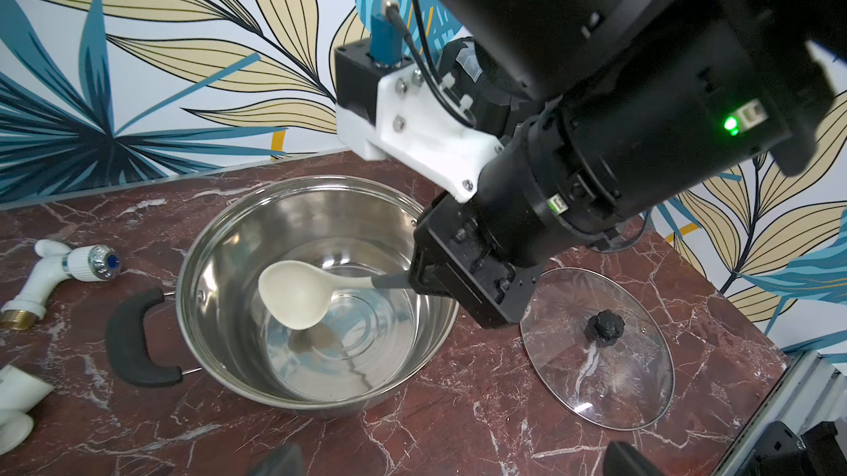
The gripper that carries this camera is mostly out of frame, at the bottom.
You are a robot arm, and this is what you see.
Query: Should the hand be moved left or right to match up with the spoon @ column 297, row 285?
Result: left
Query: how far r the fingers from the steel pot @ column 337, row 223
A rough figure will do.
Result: 37 cm
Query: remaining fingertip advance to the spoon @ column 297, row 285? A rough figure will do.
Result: 25 cm
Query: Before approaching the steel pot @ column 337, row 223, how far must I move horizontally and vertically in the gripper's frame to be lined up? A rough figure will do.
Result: 15 cm to the left; 4 cm down
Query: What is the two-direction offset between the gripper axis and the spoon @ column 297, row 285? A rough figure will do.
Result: 17 cm to the left; 8 cm down
